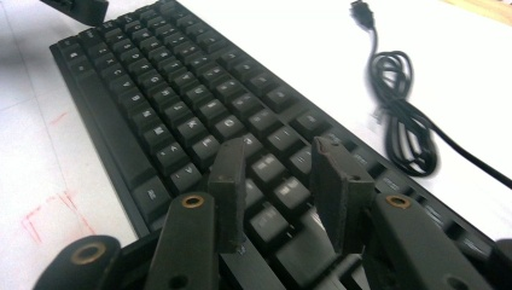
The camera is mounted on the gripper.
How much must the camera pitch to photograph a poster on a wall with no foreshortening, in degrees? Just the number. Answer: 53
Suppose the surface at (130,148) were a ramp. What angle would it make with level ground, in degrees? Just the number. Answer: 4
